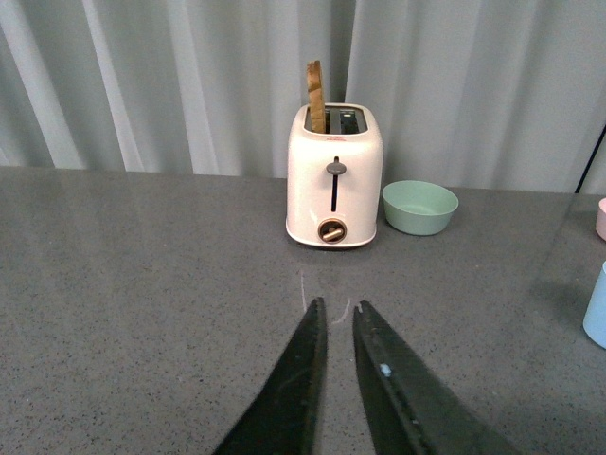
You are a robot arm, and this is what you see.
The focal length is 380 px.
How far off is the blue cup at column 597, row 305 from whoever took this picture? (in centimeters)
40.5cm

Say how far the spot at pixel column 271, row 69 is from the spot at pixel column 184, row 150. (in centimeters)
25.1cm

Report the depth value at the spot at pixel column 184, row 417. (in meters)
0.332m

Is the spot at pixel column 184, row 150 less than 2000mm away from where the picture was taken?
yes

